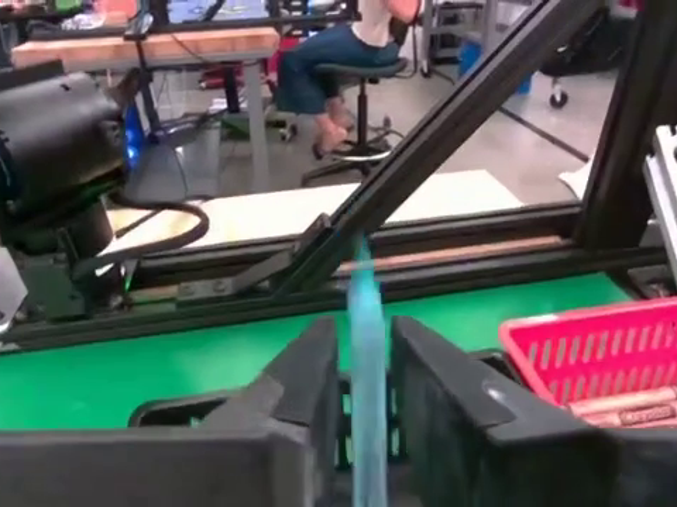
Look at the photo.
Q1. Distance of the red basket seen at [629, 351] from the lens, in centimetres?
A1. 22 centimetres.

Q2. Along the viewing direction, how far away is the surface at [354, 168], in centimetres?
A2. 219 centimetres.

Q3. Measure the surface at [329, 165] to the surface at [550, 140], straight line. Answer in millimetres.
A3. 1241 millimetres.

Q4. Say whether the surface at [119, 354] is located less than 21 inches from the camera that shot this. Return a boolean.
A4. True

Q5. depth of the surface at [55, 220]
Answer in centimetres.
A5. 24 centimetres.

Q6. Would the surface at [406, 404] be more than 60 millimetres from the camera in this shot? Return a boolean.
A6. True

